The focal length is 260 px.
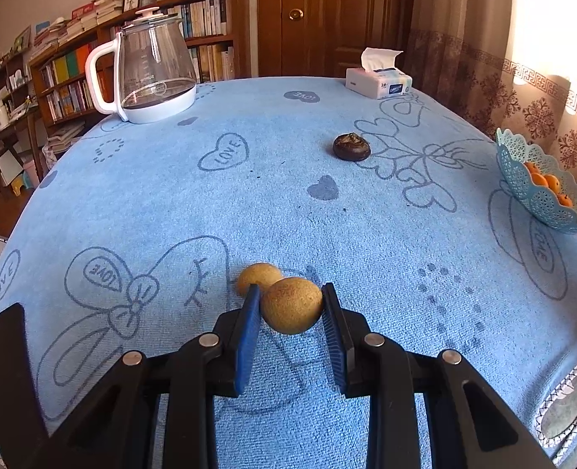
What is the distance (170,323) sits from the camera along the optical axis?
0.480 feet

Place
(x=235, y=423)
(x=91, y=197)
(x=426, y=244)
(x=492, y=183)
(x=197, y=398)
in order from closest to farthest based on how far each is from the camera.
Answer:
(x=197, y=398) < (x=235, y=423) < (x=426, y=244) < (x=91, y=197) < (x=492, y=183)

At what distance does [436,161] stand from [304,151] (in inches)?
6.92

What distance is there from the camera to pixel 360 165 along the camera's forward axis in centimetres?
27.6

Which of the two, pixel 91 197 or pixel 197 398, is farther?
pixel 91 197

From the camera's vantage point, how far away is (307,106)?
1.272 feet

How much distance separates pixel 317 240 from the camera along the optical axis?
7.85 inches

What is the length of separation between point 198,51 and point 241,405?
1407mm

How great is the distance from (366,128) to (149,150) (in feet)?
0.987

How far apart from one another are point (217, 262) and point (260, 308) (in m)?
0.082

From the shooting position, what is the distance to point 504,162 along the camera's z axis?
23.6cm

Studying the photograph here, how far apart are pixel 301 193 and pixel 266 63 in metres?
1.328

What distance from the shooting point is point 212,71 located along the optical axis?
1.078m

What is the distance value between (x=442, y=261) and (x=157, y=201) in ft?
0.858

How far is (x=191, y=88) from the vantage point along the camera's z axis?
388 mm

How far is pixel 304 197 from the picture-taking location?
235 millimetres

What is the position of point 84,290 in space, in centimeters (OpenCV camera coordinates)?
(-16.0, 4.6, 15.3)

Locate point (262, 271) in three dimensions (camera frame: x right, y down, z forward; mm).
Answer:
(-16, 22, 155)

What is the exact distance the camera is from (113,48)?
0.270 metres

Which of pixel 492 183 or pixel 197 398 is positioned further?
pixel 492 183

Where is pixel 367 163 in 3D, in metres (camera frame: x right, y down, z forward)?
(0.091, -0.081, 0.278)

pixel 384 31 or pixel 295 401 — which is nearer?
pixel 295 401

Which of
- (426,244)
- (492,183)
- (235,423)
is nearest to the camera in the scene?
(235,423)
